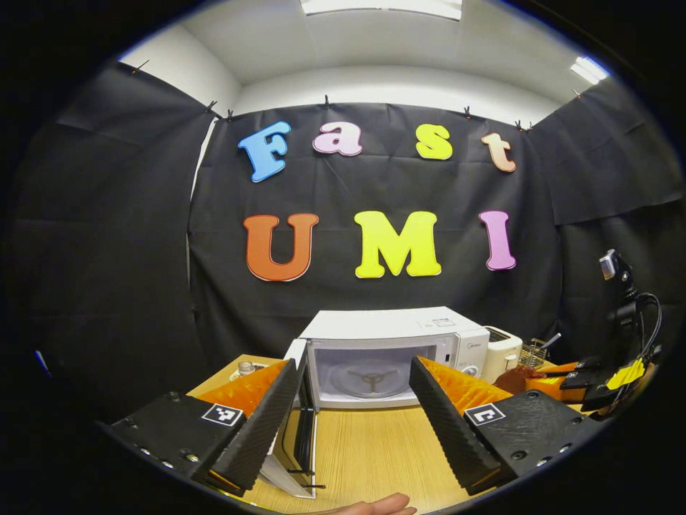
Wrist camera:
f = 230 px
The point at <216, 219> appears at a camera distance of 32.0 in.
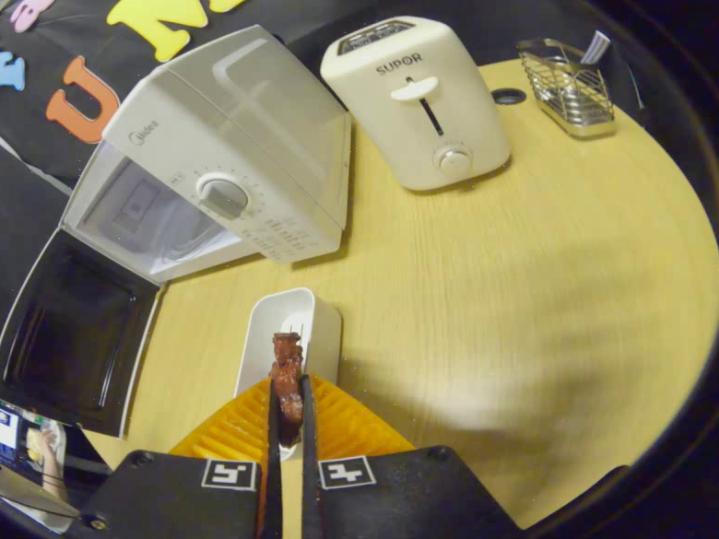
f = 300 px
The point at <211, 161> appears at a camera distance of 6.8 in.
